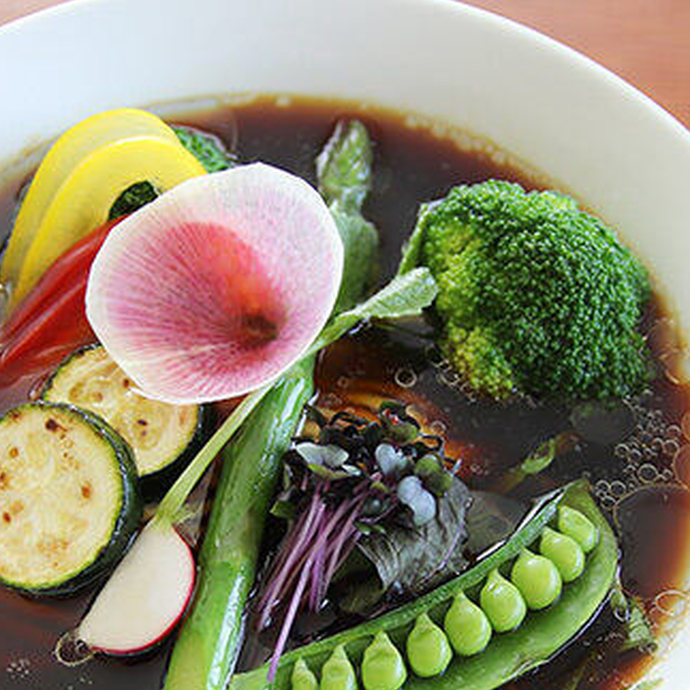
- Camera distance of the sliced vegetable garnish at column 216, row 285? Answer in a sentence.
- In camera coordinates, the sliced vegetable garnish at column 216, row 285 has a depth of 337 millimeters.
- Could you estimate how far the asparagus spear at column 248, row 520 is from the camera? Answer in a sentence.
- The estimated depth of the asparagus spear at column 248, row 520 from the camera is 337 millimeters.
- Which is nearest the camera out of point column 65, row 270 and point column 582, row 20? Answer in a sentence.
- Comparing point column 65, row 270 and point column 582, row 20, the smaller distance from the camera belongs to point column 65, row 270.
